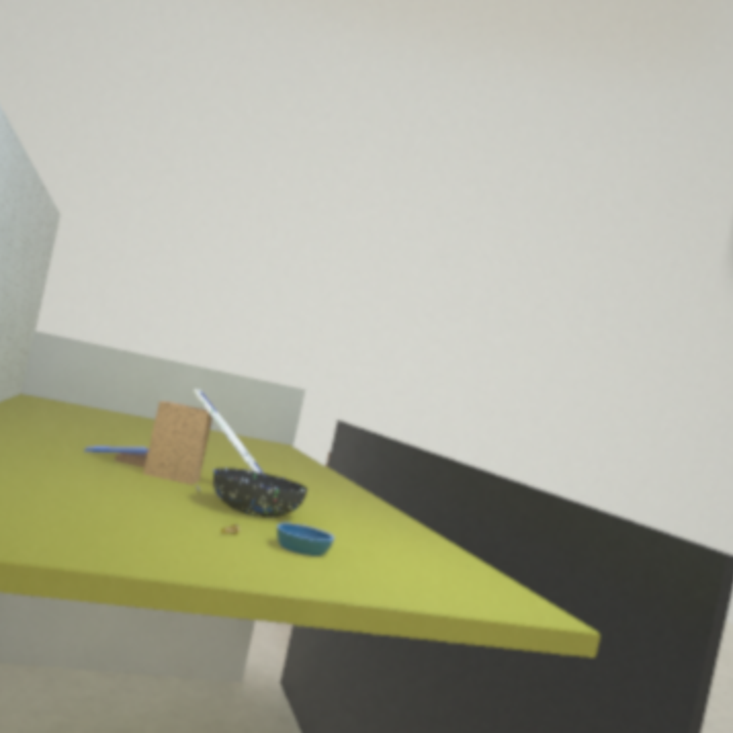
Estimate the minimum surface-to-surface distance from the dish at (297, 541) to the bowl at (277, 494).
9.1cm
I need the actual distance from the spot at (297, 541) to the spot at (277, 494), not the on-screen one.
16.3cm
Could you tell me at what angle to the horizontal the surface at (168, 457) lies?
90 deg
